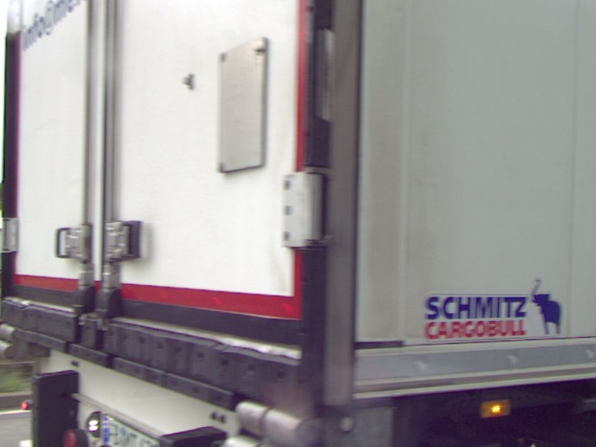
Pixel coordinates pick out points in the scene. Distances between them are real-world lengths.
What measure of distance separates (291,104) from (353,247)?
343 mm

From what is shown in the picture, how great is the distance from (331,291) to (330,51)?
477 mm

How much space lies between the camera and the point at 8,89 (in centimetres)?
106

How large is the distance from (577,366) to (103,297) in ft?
4.39

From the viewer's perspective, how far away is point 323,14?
1.56 metres

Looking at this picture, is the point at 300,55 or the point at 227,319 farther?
the point at 300,55

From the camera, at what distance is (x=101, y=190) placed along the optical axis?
133cm

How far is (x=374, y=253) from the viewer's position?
167 cm

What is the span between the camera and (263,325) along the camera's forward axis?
150 cm

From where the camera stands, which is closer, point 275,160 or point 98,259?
point 98,259

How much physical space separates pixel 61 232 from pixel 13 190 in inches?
8.4

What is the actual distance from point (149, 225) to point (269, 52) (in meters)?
0.47

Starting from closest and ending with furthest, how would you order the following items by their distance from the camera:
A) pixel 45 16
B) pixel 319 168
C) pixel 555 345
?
1. pixel 45 16
2. pixel 319 168
3. pixel 555 345

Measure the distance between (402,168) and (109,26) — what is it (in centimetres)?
76

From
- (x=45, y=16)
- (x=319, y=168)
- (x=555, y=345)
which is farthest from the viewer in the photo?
(x=555, y=345)

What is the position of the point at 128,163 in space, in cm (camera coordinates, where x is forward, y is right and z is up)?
(132, -31, 10)

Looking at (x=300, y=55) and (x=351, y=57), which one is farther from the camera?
(x=351, y=57)

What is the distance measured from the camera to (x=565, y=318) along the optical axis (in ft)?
6.85

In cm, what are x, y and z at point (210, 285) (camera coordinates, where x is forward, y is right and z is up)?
(145, -17, -12)

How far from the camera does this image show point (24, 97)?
1.26m

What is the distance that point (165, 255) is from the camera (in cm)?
126

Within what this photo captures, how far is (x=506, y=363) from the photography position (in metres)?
1.86

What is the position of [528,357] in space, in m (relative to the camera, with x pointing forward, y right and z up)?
(1.88, 0.55, -0.32)
